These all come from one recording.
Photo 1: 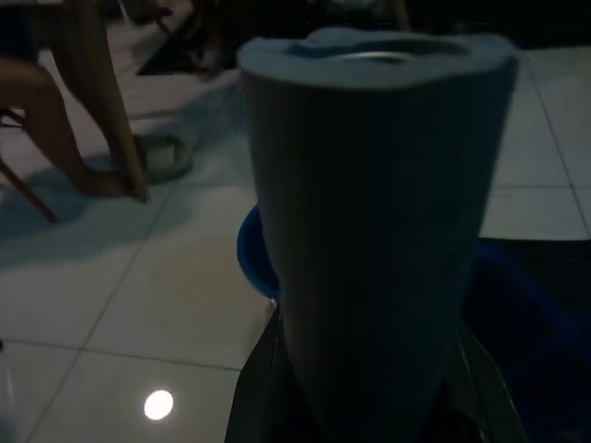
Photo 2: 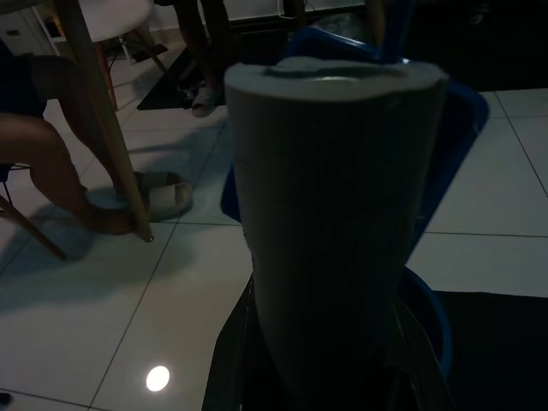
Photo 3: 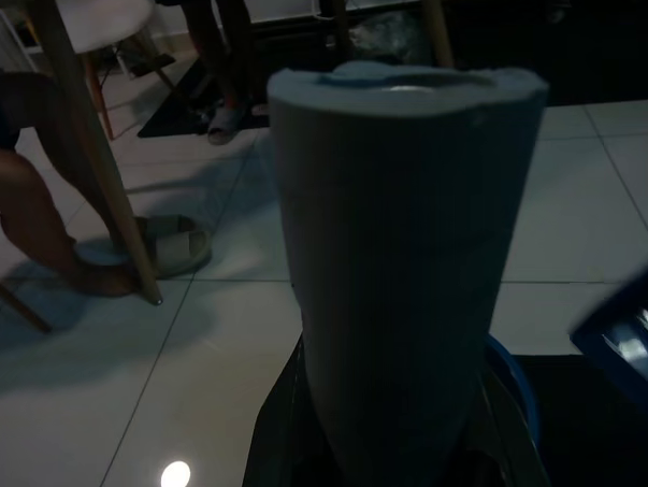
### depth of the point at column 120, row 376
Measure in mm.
939 millimeters.

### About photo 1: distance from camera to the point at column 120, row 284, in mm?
1076 millimeters.

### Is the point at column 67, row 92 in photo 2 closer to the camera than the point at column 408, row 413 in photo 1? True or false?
False.

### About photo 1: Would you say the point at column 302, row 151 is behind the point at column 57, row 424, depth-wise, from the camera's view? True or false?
False.

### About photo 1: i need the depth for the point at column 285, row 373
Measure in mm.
70 millimeters.

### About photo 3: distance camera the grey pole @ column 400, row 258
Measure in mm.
52 millimeters.

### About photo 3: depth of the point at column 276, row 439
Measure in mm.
65 millimeters.

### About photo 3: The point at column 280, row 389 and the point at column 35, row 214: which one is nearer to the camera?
The point at column 280, row 389.

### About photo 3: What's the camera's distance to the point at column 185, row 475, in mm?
780 millimeters.

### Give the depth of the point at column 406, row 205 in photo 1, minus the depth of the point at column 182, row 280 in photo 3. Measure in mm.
-1046 millimeters.

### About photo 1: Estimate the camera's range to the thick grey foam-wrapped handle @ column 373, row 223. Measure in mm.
63 millimeters.

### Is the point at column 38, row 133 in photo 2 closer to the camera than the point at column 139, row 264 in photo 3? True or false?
True.

